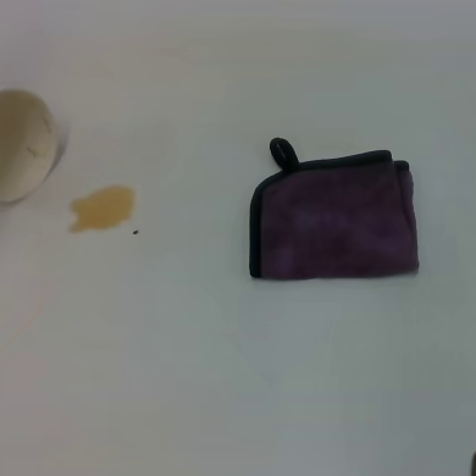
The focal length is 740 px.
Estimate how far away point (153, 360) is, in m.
0.52
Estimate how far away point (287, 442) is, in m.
0.49
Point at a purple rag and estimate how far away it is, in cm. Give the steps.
Position in the image: (335, 217)
Endpoints: (250, 209), (414, 209)
Span in the image = 414 - 250 = 164 px
Physical span ≈ 12.8 cm
Distance = focal length × physical span / span in the image = 740 × 12.8 / 164 = 57.8 cm
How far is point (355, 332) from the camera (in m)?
0.53
